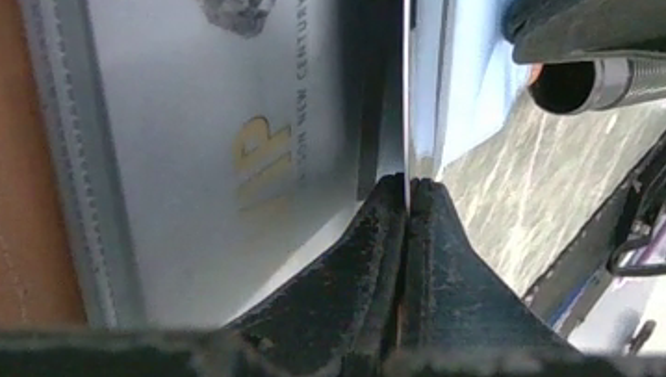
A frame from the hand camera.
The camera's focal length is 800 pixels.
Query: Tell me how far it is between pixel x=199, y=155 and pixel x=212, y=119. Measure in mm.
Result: Close to 5 millimeters.
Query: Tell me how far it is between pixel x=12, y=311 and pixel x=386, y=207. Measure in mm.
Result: Close to 52 millimeters.
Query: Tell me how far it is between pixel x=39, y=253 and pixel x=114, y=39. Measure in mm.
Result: Close to 31 millimeters.
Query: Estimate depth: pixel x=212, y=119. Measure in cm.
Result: That's 11.6 centimeters.
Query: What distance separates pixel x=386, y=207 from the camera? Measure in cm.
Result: It's 12.5 centimeters away.
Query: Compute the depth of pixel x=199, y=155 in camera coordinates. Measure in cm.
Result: Pixel x=199, y=155 sits about 11.7 centimeters away.
